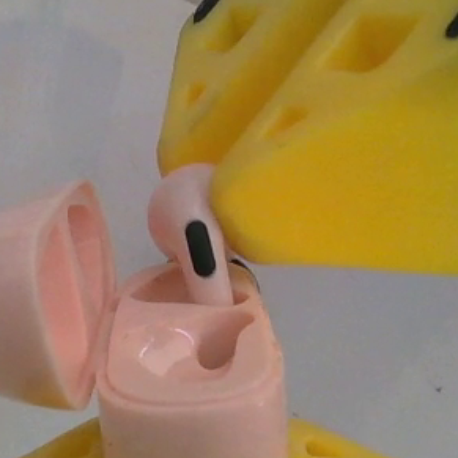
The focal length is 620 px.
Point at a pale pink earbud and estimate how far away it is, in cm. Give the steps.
Position in the image: (184, 229)
Edges: (176, 170), (199, 302)
Span in pixels = √((199 - 176)² + (302 - 170)²) = 134 px
True span ≈ 1.8 cm
Depth = focal length × true span / span in pixels = 620 × 1.8 / 134 = 8.3 cm
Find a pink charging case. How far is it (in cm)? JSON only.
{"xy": [188, 454], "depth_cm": 5.9}
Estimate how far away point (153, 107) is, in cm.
46.5
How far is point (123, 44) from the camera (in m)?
0.543
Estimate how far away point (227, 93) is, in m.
0.093
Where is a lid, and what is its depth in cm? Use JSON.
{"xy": [27, 284], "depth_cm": 6.3}
